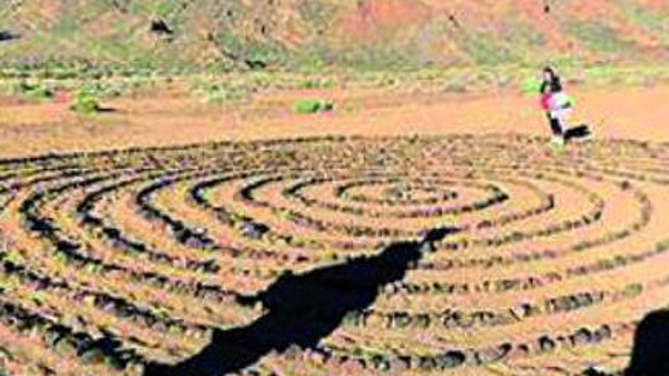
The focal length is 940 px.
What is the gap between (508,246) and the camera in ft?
38.8

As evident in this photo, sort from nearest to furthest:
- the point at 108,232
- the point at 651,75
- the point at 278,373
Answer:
the point at 278,373 → the point at 108,232 → the point at 651,75

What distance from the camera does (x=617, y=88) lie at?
4103 centimetres

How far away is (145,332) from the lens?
8.76 m

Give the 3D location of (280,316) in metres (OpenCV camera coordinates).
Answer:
(-0.52, 1.26, 9.23)

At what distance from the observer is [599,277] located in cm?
1040

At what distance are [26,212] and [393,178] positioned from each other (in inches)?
244

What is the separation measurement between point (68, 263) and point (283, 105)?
2492 cm

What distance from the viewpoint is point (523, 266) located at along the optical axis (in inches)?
431

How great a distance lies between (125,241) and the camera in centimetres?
1191

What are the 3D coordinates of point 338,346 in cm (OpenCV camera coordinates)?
(4, 143, 848)

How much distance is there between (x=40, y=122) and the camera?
28.1 meters

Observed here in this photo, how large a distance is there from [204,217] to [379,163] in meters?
6.13

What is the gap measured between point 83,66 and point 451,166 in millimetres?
64351

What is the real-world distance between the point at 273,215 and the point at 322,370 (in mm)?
5826

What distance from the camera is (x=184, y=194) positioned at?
15.0m

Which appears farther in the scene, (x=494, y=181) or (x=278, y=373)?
(x=494, y=181)

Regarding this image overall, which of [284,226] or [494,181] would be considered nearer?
[284,226]

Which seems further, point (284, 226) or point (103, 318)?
point (284, 226)

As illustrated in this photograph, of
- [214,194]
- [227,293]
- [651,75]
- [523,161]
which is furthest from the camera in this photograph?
[651,75]

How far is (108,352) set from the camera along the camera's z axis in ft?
26.8

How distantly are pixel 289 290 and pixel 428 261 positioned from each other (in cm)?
195

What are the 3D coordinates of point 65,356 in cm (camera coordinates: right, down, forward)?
(-224, 142, 808)
